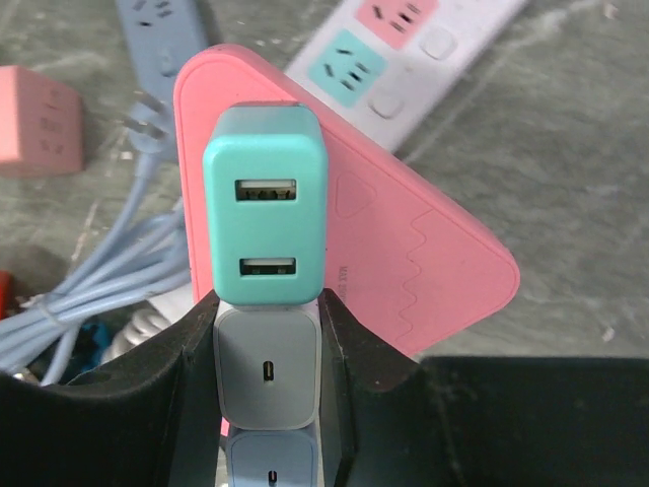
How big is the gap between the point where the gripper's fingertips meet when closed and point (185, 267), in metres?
0.108

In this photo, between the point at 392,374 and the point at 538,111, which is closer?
the point at 392,374

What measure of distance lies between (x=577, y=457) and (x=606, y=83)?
29.5cm

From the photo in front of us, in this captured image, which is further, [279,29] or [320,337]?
[279,29]

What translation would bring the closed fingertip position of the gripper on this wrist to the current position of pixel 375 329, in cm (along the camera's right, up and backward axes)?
(3.6, -1.5, -2.3)

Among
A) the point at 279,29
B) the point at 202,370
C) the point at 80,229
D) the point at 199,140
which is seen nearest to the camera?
the point at 202,370

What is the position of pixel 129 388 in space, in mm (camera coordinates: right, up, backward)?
(-29, -21, -62)

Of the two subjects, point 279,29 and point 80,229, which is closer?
point 279,29

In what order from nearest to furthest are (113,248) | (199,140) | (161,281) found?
1. (199,140)
2. (161,281)
3. (113,248)

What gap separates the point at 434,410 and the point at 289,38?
0.953 feet

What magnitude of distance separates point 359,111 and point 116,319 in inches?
8.71

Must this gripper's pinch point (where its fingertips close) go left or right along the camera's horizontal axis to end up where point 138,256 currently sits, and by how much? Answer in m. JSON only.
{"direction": "left", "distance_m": 0.087}

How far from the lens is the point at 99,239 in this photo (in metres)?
0.307

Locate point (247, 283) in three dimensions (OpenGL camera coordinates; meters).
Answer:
(-0.019, -0.010, -0.106)

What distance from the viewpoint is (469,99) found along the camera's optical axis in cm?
27.4

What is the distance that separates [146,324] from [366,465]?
24.2 centimetres

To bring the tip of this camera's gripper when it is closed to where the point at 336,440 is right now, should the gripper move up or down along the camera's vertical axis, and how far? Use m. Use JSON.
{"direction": "down", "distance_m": 0.024}

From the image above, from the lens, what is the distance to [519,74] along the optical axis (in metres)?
0.270

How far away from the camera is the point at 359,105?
252mm

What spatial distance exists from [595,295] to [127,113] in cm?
32.5

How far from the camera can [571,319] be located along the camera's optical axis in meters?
0.271

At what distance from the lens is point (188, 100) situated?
0.403 feet

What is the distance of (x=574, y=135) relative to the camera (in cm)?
26.7

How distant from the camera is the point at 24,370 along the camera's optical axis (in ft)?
0.844

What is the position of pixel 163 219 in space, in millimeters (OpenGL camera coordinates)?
(-95, 14, -254)

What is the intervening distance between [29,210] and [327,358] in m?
0.306

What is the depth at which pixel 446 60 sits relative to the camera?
24.6 cm
